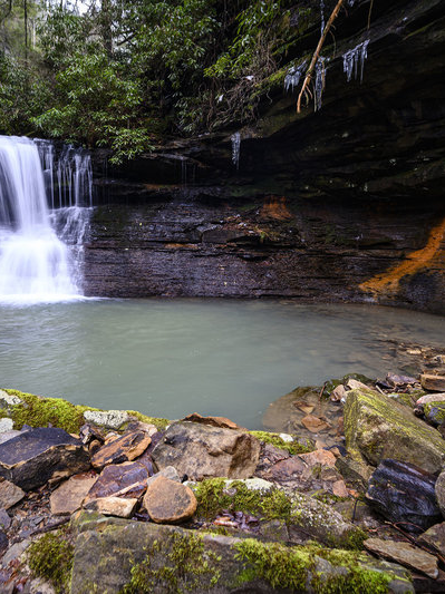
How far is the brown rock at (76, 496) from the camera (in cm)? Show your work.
Endpoints: (51, 514), (93, 472)
Actual size ≈ 27.3 cm
Apparent size = √((93 - 51)² + (514 - 472)²) = 59 px
Focal length ≈ 310 px
Distance from the camera = focal length · actual size / apparent size = 310 · 27.3 / 59 = 143.4 cm
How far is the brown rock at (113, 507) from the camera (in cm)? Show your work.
Endpoints: (84, 504), (135, 508)
Actual size ≈ 20.1 cm
Apparent size = √((135 - 84)² + (508 - 504)²) = 51 px
Distance from the camera = focal length · actual size / apparent size = 310 · 20.1 / 51 = 122.2 cm
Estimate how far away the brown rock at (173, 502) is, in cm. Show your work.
Endpoints: (142, 502), (197, 502)
Actual size ≈ 23.0 cm
Apparent size = 197 - 142 = 55 px
Distance from the camera = focal length · actual size / apparent size = 310 · 23.0 / 55 = 129.6 cm
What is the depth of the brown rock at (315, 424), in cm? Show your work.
Endpoints: (301, 419), (330, 428)
Actual size ≈ 29.3 cm
Apparent size = √((330 - 301)² + (428 - 419)²) = 30 px
Distance from the camera = focal length · actual size / apparent size = 310 · 29.3 / 30 = 302.8 cm
